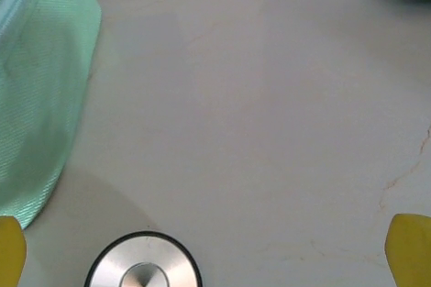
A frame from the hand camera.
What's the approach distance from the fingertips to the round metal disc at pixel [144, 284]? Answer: 2.5 centimeters
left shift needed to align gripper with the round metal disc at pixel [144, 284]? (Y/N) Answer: Y
